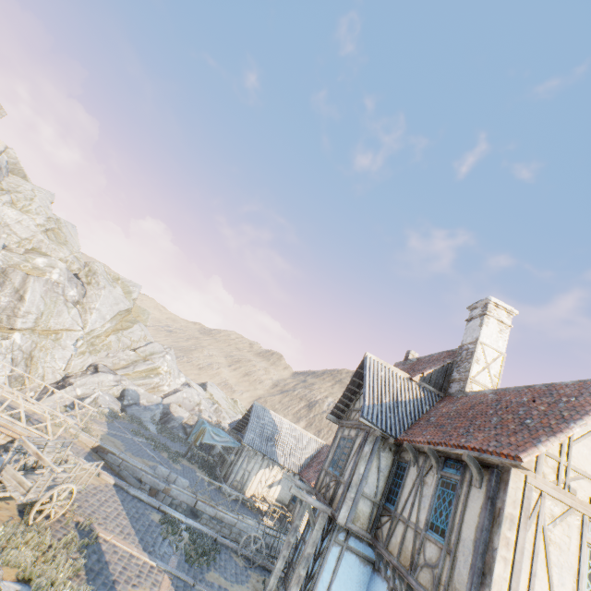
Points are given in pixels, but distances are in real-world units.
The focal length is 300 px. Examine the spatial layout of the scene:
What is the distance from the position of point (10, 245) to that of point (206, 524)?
102 feet

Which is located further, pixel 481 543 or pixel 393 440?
pixel 393 440

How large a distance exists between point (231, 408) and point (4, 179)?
3876 cm

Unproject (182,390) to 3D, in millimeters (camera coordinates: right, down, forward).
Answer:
(-13949, 11671, 36438)

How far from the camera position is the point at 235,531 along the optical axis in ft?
57.4

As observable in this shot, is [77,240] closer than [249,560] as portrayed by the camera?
No

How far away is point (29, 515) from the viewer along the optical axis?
8.21 metres

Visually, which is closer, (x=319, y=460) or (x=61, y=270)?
(x=319, y=460)

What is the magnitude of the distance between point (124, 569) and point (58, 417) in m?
10.8

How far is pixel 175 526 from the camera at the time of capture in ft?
40.9

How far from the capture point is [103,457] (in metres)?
16.5

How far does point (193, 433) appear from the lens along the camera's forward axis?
76.3 ft

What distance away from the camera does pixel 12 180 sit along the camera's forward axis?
1193 inches

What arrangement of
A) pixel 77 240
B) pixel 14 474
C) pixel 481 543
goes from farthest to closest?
pixel 77 240
pixel 14 474
pixel 481 543

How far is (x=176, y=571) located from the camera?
993 centimetres

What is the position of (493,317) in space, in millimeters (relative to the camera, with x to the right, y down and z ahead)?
(8871, 972, 13234)

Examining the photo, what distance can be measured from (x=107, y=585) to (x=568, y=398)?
12.7 metres

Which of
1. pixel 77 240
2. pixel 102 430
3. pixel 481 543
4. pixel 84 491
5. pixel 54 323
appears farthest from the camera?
pixel 77 240

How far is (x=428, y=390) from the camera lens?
1308 cm

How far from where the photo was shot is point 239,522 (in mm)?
17578

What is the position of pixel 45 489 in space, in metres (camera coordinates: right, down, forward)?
(-7.45, 5.80, 8.81)

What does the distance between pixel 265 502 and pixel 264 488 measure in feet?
3.09

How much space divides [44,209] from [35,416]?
2668 centimetres
